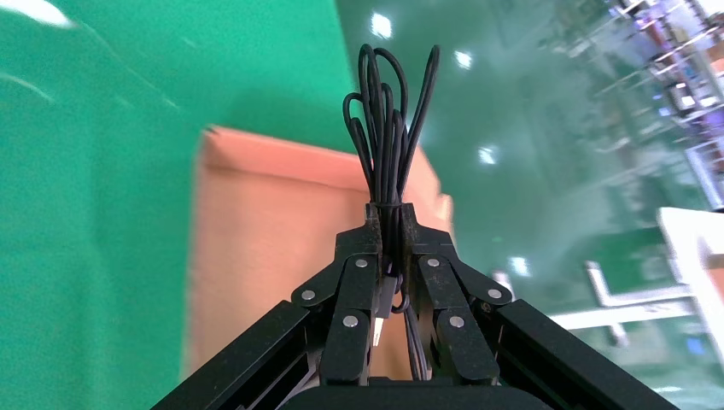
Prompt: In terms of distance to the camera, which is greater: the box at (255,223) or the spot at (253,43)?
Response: spot at (253,43)

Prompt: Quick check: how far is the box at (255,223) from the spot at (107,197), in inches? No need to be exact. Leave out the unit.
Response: 4

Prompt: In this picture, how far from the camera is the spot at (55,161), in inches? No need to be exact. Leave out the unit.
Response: 10

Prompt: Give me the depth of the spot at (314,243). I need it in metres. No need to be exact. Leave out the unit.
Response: 0.34

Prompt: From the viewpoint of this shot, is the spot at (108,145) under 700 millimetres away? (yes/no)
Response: yes

